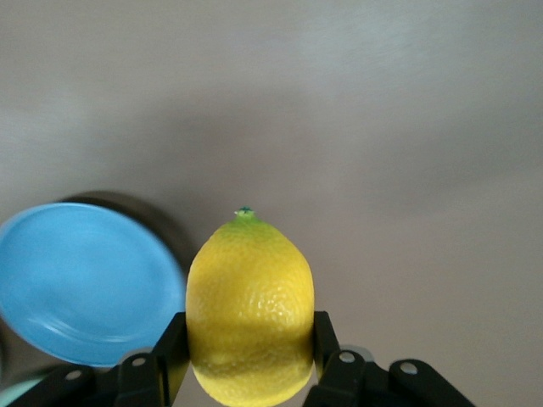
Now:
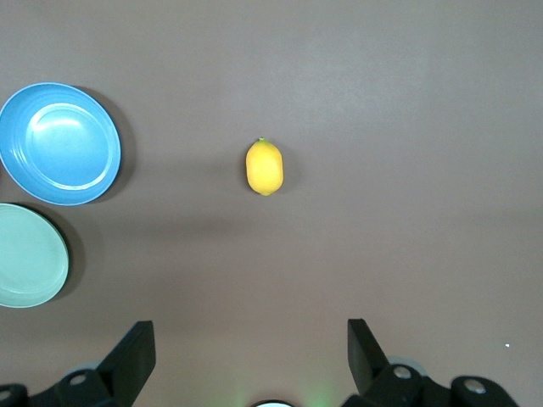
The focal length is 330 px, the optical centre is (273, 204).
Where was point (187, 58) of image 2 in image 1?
[247, 101]
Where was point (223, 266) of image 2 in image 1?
hidden
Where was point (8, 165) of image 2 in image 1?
[25, 332]
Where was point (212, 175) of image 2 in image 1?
[324, 270]
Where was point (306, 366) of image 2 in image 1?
out of view
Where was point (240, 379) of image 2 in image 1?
out of view
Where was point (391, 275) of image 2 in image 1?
out of view
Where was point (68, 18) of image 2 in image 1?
[35, 89]
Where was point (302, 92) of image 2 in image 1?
[457, 106]
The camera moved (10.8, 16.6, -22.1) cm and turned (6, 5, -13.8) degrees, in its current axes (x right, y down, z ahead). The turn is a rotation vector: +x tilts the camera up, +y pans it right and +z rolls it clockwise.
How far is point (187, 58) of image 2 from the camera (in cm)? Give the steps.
Match in image 1: (247, 101)
Lens distortion: small
Without the rotation = (247, 101) rotated by (-6, -5, 13.8) degrees = (240, 130)
Shift in y = 130 - 58 = 72 px
Pixels from centre = 130 - 204 = -74 px
Depth = (focal length * move down - pixels from centre * move ahead) / shift = (330 * 16.6 - (-74) * (-22.1)) / 72 = (5478 - 1635.4) / 72 = 3842.6 / 72 = 53.4 cm
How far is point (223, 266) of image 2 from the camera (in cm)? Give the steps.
Match in image 1: hidden, so can't triangulate
Estimated depth ~ 61.2 cm
